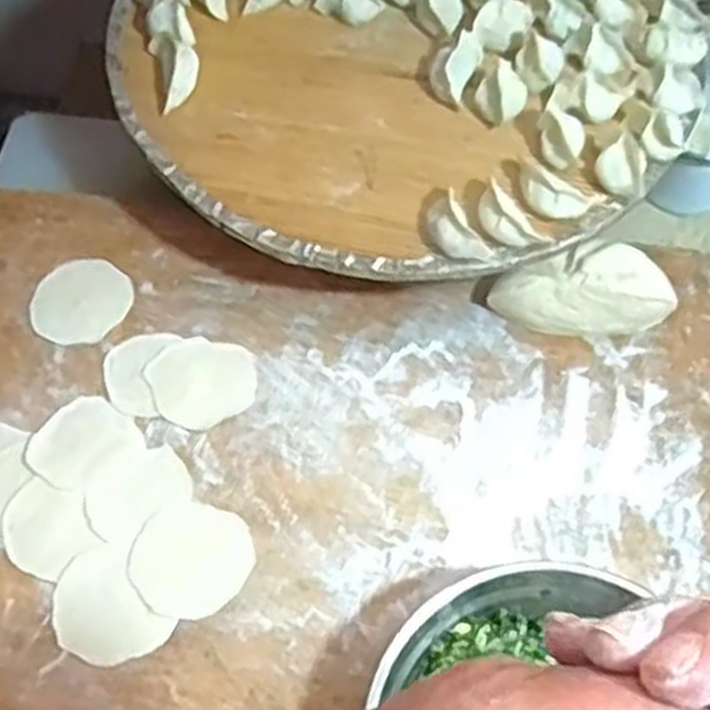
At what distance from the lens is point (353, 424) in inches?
27.51

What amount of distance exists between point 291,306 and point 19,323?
8.11 inches

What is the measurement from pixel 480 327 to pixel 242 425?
0.19 meters

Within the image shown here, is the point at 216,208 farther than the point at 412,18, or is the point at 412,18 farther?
the point at 412,18

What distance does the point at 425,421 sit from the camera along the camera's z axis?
69.8cm

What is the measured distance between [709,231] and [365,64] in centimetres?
32.4

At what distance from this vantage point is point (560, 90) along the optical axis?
0.72 meters

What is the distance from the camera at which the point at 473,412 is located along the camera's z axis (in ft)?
2.30

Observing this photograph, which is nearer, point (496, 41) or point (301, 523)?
point (301, 523)

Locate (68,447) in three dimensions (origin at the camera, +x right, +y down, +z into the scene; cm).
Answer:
(-20.2, 6.5, 68.5)

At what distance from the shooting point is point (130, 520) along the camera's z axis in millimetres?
657

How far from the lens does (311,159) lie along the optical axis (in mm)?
711

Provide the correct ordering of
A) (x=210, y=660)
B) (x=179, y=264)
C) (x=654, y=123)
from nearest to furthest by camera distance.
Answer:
(x=210, y=660), (x=654, y=123), (x=179, y=264)

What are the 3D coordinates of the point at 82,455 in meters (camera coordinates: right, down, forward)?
(-0.191, 0.071, 0.682)

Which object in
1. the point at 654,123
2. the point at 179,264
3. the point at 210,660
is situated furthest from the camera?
the point at 179,264

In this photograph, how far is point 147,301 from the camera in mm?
753

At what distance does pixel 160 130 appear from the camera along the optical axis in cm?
72.7

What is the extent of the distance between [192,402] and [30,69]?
0.86 metres

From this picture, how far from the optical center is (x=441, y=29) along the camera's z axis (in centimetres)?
75.5

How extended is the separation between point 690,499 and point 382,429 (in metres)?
0.22

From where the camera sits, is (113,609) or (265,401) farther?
(265,401)

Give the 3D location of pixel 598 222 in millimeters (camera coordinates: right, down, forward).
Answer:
(170, -92, 686)

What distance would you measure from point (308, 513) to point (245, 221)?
0.684ft
